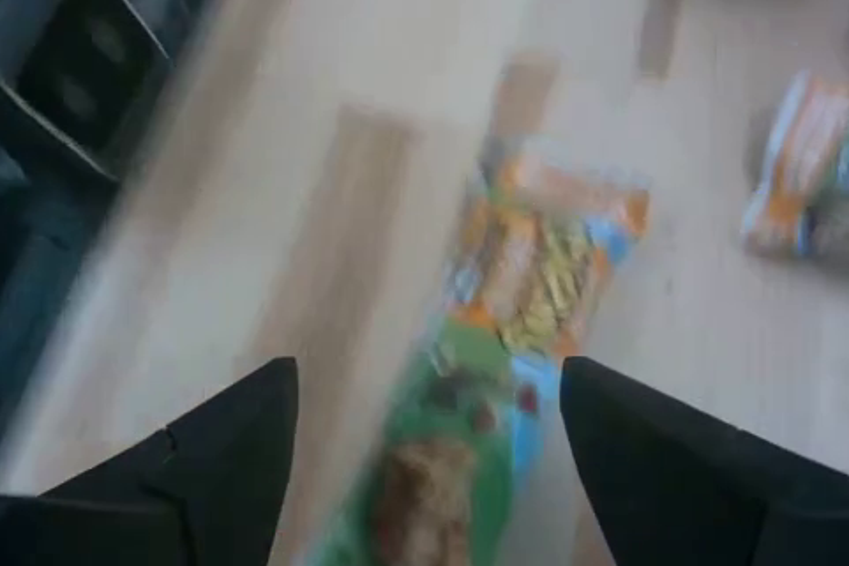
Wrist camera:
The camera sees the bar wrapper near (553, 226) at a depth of 13.5 cm.
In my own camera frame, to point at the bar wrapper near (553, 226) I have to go up.
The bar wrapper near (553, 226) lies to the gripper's right.
